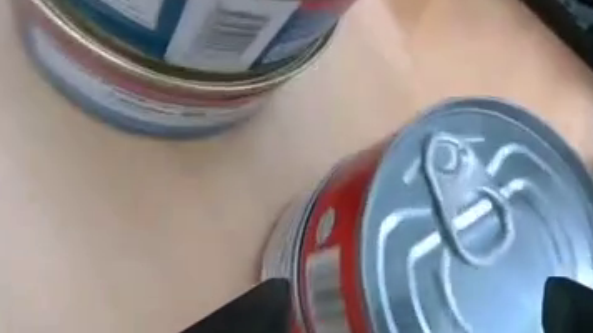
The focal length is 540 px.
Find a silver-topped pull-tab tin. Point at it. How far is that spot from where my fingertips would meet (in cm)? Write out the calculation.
Where the fingertips would meet: at (412, 309), depth ≈ 11.0 cm
Silver-topped pull-tab tin: at (463, 187), depth ≈ 12.4 cm
Forward = object depth − fingertip depth = 12.4 − 11.0 = 1.4 cm
Right of the fingertips ≈ 1.3 cm
Down from the fingertips ≈ -2.5 cm
Total distance = √(forward² + right² + down²) = √(1.4² + 1.3² + (-2.5)²) = 3.1 cm
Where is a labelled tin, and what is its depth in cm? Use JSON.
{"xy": [219, 17], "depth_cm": 10.2}
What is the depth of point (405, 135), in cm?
11.9
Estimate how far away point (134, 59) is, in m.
0.12
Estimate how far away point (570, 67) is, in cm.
52.5
